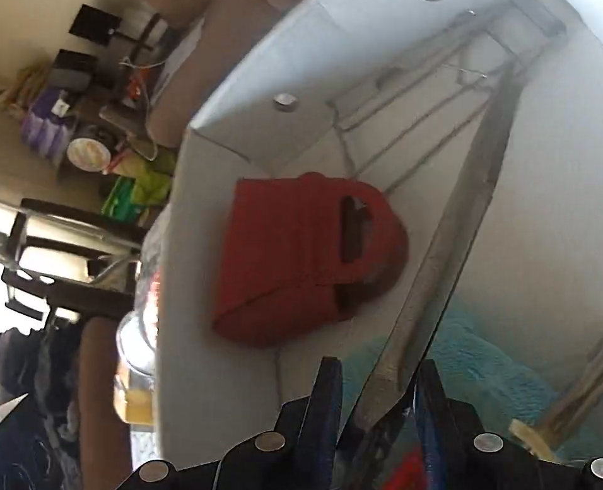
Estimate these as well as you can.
What's farther from the viewpoint: the surface at (257, 108) or the surface at (169, 197)?
surface at (169, 197)
Give me the depth of the surface at (255, 86). Measure in mm. Number only.
288
Could you estimate how far the surface at (564, 86) is from the camera (mm)? Number only.
172
Which one is deeper in the image, the surface at (81, 111) or the surface at (58, 297)?
surface at (81, 111)
What's the camera's distance to the surface at (444, 28) (mm)? Number only.
238
Tell me the distance between the surface at (255, 86) and the surface at (444, 28). Measure in mm. Number only.
150
